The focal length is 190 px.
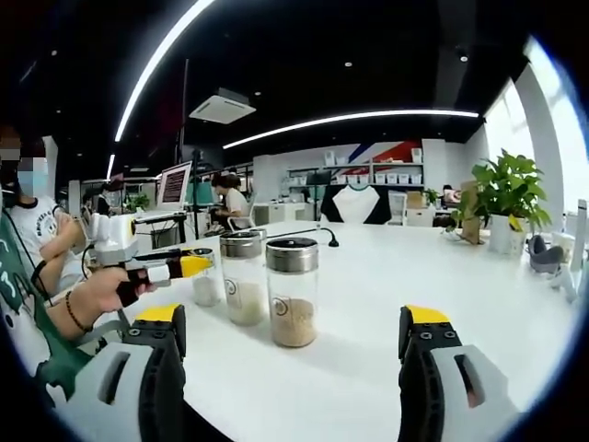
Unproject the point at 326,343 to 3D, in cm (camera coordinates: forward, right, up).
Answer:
(19.2, 4.0, -14.2)

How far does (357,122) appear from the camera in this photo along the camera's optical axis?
165.89 inches

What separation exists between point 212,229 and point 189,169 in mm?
1631

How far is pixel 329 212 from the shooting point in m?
1.29

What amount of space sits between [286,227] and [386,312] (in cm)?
85.9

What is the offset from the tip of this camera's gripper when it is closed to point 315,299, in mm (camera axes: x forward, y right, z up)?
(66, 14, -28)

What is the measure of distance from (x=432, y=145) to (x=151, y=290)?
5.56m

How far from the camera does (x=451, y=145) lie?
345.2 cm

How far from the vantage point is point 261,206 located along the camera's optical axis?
3.80 meters

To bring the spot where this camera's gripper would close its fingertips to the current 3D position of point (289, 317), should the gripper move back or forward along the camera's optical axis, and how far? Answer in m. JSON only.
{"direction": "forward", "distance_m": 0.054}

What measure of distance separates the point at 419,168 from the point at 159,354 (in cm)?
531.4

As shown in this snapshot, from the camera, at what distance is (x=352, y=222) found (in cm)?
120.7

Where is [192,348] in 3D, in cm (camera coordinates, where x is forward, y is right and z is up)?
(17.1, -11.5, -14.9)

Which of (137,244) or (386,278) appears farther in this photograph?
(386,278)

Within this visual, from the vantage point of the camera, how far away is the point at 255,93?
102.20 inches

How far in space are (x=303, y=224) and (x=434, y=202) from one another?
2342 millimetres

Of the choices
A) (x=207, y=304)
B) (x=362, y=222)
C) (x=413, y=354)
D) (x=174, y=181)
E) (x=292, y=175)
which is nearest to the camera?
(x=413, y=354)

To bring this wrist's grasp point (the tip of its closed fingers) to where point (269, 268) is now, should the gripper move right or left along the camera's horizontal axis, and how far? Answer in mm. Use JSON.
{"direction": "left", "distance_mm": 33}

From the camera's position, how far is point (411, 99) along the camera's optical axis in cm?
262.9

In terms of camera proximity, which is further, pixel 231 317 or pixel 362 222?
pixel 362 222

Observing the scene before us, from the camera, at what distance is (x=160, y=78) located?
1.65 metres

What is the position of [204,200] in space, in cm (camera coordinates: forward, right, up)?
(195.2, -93.7, 22.7)

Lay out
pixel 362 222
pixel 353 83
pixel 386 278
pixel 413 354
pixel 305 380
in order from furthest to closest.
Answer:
pixel 353 83
pixel 362 222
pixel 386 278
pixel 305 380
pixel 413 354

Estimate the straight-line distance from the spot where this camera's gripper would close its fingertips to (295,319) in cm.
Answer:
7.1

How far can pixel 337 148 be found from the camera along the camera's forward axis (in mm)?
5168

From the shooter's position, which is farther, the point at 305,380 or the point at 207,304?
the point at 207,304

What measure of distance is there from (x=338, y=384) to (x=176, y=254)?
11.31 inches
